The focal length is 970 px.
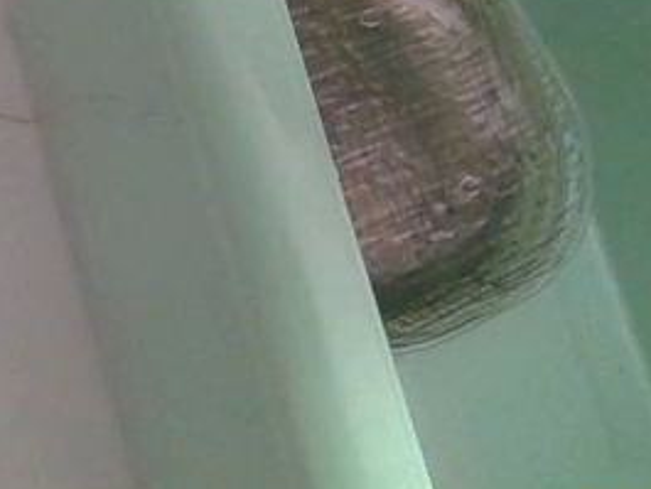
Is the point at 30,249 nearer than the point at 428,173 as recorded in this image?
Yes

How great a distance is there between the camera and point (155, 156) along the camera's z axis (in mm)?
193

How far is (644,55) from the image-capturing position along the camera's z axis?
1.161ft

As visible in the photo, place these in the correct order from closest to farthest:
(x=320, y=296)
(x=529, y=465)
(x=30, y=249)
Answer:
1. (x=320, y=296)
2. (x=30, y=249)
3. (x=529, y=465)

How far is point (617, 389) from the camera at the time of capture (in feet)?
1.236

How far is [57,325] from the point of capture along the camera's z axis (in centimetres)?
28.7

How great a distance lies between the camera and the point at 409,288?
0.306 meters

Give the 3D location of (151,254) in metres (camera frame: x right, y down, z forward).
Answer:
(-0.039, 0.002, 0.213)

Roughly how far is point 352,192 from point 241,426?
14.4 cm

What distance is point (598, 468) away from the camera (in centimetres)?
36.6

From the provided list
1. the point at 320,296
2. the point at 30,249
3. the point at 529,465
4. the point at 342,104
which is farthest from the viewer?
the point at 529,465

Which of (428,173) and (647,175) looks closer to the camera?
(428,173)

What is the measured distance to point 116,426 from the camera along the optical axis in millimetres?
289

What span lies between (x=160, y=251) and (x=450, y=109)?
0.153 meters

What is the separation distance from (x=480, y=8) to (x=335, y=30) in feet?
0.161

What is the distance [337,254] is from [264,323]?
0.012 metres

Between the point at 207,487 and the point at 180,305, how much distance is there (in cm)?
4.3

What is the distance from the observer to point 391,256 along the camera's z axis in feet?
1.019

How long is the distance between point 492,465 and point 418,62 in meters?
0.141

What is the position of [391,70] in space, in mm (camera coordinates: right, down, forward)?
(22, -59, 325)

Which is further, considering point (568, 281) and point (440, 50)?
point (568, 281)

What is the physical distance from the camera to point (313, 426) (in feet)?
0.380

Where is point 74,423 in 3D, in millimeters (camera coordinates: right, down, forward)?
(-75, 53, 284)
